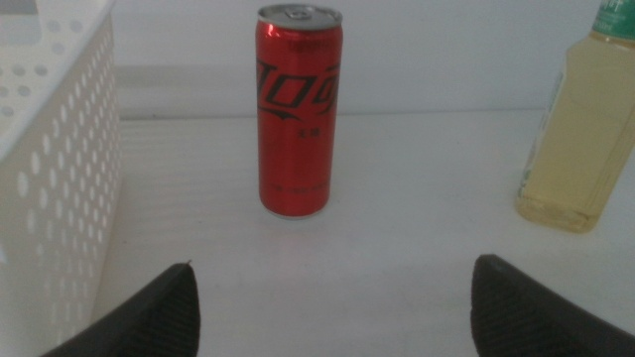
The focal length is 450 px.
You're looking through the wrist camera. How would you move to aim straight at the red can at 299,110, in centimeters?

left: 1.6, then up: 0.5

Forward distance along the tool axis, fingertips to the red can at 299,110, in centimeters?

18.3

